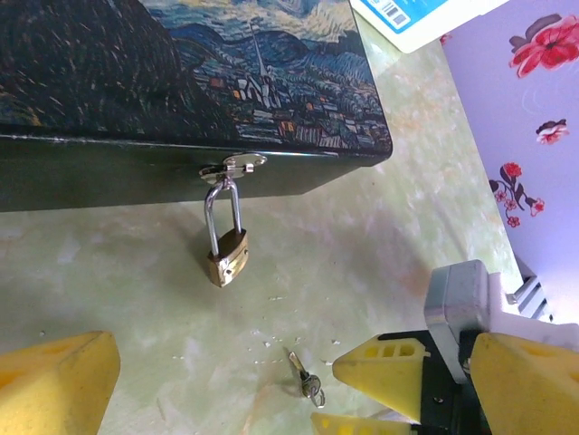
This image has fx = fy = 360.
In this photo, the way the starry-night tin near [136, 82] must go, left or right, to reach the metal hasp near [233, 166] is right.
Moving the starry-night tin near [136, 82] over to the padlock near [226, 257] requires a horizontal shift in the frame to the right.
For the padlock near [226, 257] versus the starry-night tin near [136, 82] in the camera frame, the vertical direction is down.
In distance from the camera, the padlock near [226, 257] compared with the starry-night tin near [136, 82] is farther.
